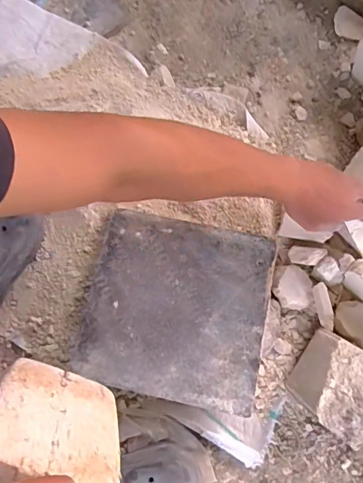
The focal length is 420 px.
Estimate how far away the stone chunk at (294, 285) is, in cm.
62.3
